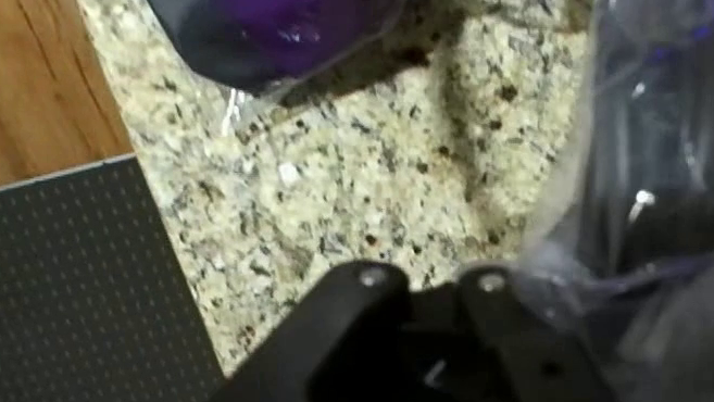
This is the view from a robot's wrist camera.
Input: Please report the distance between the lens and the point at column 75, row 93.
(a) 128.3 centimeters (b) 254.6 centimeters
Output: a
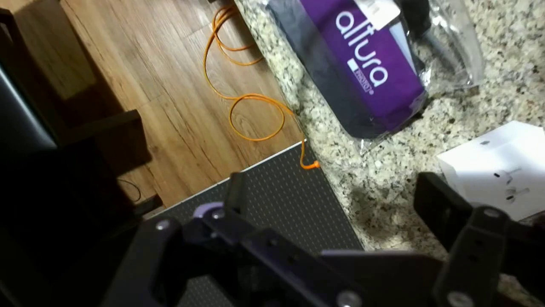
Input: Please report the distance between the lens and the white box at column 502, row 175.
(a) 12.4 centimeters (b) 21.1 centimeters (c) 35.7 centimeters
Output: c
